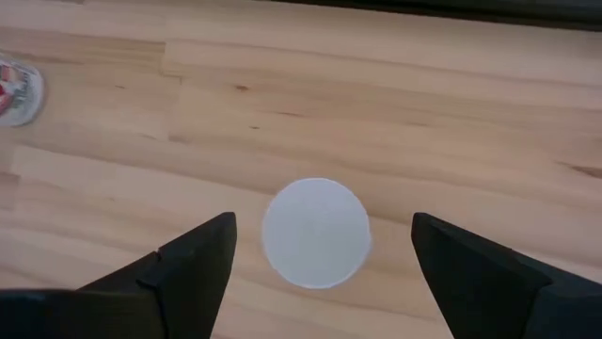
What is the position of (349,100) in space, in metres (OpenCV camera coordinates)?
(0.033, -0.047, 0.199)

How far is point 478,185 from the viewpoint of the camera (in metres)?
0.183

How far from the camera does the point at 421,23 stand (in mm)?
199

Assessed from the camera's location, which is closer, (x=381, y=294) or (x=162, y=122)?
(x=381, y=294)

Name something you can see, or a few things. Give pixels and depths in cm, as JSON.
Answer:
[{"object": "white cap", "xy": [315, 232], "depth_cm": 12.6}]

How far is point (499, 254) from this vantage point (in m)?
0.072

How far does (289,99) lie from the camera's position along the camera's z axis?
20.5 cm

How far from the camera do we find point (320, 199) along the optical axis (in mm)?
127

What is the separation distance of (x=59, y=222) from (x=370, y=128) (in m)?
0.229

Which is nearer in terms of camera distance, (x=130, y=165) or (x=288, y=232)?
(x=288, y=232)

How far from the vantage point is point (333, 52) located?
0.205 meters

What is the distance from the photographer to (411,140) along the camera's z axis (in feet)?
0.627

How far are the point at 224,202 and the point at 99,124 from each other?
11.4cm

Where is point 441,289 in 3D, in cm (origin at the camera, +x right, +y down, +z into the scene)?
(4.1, 3.4, 8.8)

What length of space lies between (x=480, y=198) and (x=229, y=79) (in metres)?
0.179

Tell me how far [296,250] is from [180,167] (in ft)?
0.399

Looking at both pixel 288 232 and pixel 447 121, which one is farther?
pixel 447 121

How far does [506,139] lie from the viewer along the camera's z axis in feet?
0.604
